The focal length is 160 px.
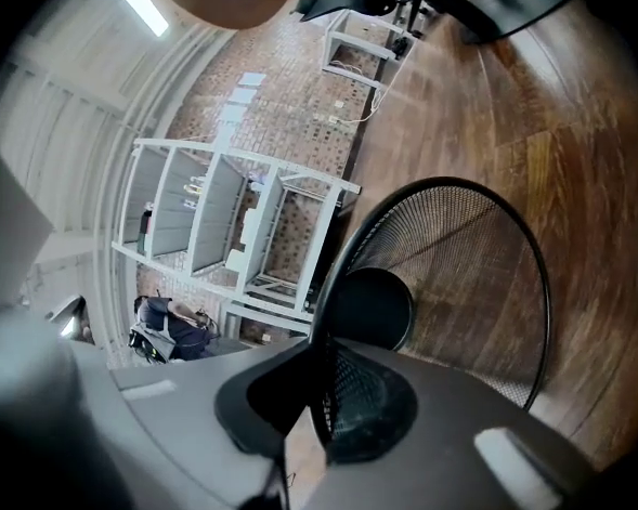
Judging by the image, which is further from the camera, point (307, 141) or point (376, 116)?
point (307, 141)

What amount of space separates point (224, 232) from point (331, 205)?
95.7 cm

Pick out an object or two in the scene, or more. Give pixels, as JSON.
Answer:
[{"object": "wastebasket", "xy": [456, 277]}]

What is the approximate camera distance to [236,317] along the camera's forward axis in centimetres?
109.7

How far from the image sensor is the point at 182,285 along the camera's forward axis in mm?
1353

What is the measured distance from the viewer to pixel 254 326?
1496 millimetres

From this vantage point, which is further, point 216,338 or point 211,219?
point 211,219

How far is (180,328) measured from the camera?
30.58 inches

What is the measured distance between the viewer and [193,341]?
755 millimetres

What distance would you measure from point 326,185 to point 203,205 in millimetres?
961

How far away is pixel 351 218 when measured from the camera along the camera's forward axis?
95.5 centimetres

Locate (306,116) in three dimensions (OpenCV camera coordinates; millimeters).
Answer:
(-130, -1273, 1246)

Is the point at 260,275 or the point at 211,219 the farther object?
the point at 260,275

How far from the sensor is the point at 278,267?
1.45 metres

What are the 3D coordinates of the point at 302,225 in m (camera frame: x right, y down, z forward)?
(-0.141, -0.254, 1.405)

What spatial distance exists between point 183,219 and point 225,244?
1.379 feet

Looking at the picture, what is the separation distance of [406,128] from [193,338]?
149.0 cm

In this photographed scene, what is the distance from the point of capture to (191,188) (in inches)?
33.71
